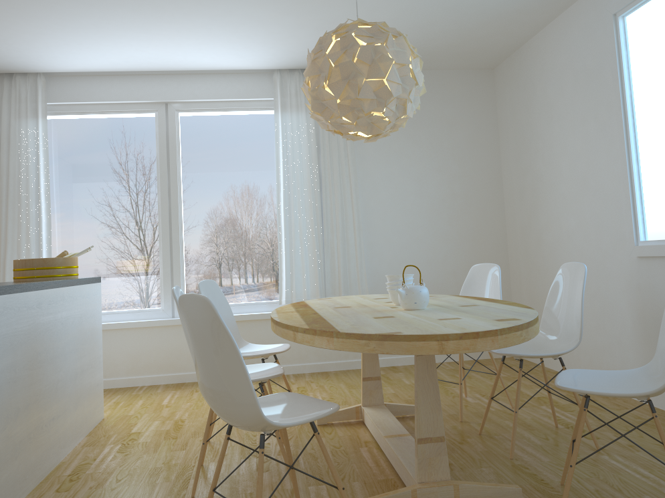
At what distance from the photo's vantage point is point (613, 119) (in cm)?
378

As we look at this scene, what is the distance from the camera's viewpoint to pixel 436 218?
17.9 ft

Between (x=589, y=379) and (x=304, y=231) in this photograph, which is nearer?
(x=589, y=379)

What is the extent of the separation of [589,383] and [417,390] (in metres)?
0.66

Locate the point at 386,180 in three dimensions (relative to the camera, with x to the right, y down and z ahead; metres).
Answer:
(0.49, -0.63, 5.40)

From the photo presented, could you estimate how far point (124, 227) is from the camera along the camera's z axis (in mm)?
5197

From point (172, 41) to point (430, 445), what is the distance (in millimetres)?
3499

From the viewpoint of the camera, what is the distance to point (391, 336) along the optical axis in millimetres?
2001

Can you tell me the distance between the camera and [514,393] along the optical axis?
13.6 feet

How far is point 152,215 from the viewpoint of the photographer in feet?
17.2

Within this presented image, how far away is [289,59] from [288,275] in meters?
1.86

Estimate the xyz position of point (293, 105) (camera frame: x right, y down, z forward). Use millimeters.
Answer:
(-351, -1290, 5238)

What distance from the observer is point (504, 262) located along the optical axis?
18.1 ft

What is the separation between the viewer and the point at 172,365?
514cm

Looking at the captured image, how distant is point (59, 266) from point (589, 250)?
354cm

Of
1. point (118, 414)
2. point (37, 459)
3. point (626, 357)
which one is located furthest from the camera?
point (118, 414)

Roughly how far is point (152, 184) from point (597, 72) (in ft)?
12.1

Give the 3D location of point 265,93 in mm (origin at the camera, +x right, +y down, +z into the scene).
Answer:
(-609, -1406, 5282)

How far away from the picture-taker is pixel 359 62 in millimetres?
2764

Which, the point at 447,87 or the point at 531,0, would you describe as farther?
the point at 447,87

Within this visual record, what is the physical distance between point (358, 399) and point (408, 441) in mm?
1318

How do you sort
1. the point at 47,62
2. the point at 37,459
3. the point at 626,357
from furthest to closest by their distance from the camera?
the point at 47,62 > the point at 626,357 > the point at 37,459

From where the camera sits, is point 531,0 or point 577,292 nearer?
point 577,292
